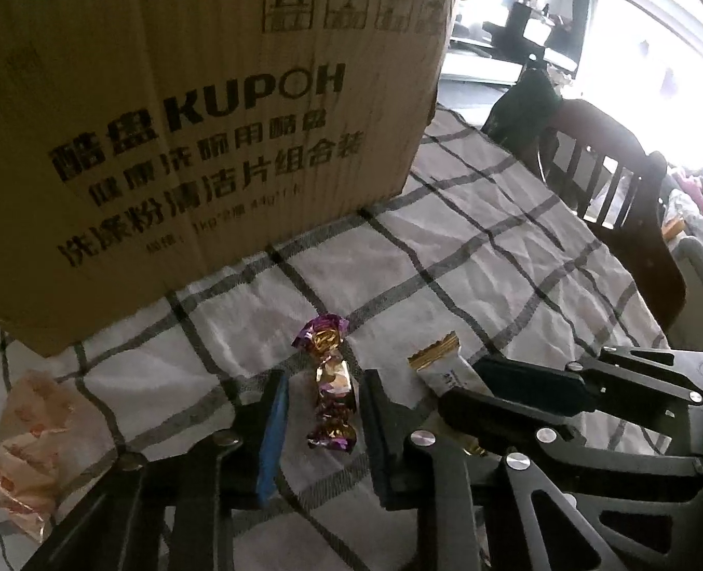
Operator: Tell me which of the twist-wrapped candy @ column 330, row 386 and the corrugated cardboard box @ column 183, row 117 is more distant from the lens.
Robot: Farther: the twist-wrapped candy
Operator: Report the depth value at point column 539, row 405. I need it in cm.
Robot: Its depth is about 11.1cm.
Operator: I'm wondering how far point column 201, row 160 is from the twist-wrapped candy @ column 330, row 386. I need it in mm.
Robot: 92mm or so.
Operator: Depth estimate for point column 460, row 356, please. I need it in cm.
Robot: About 13.2cm from the camera.
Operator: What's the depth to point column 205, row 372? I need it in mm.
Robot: The depth is 120mm.
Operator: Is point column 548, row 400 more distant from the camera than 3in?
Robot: yes
